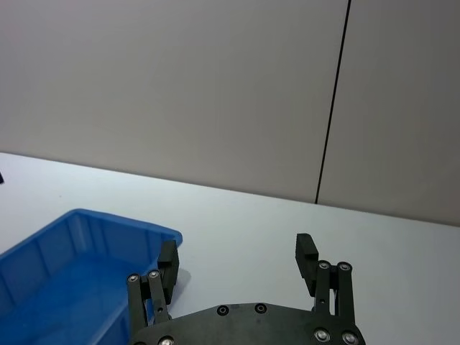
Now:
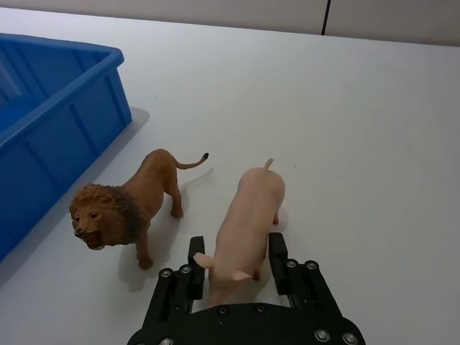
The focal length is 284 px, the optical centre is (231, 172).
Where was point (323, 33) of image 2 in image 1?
[316, 202]
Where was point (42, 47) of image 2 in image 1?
[121, 225]
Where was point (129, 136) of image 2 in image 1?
[177, 295]
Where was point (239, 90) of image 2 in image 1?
[258, 254]
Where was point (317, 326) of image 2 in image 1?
on the gripper
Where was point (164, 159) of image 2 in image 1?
hidden
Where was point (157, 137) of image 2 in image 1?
[199, 297]
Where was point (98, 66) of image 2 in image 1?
hidden
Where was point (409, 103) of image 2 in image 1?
[388, 271]
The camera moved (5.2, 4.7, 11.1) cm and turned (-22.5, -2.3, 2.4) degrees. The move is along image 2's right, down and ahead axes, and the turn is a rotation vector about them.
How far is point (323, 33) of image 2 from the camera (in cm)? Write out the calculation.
In image 1: (316, 202)
Lens distortion: small
With the camera's turn undone = (316, 202) rotated by (22.5, 2.3, -2.4) degrees = (331, 84)
Parallax in y = 84 − 33 = 51 px
Pixels from centre = 84 − 172 = -88 px
Depth = (focal length × move down − pixels from centre × move ahead) ÷ parallax = (284 × 4.7 − (-88) × 11.1) ÷ 51 = (1334.8 − (-976.8)) ÷ 51 = 2311.6 ÷ 51 = 45.3 cm
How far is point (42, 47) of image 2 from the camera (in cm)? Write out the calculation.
In image 1: (121, 225)
Lens distortion: small
With the camera's turn undone = (121, 225) rotated by (22.5, 2.3, -2.4) degrees = (134, 116)
Parallax in x = 134 − 42 = 92 px
Pixels from centre = 134 − 231 = -97 px
Depth = (focal length × move right − pixels from centre × move ahead) ÷ parallax = (284 × 5.2 − (-97) × 11.1) ÷ 92 = (1476.8 − (-1076.7)) ÷ 92 = 2553.5 ÷ 92 = 27.8 cm
